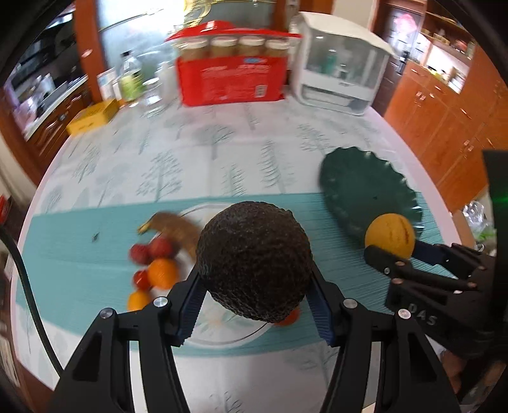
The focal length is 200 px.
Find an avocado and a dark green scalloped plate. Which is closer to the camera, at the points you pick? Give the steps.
Avocado: pixel (254, 255), depth: about 8.3 cm
Dark green scalloped plate: pixel (360, 185), depth: about 32.9 cm
Comparison: 8.3 < 32.9
Closer to the camera: avocado
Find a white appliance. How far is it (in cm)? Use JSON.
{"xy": [339, 65], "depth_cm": 38.2}
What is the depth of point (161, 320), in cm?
6.6
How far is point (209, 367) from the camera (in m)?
0.177
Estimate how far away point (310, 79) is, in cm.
41.4
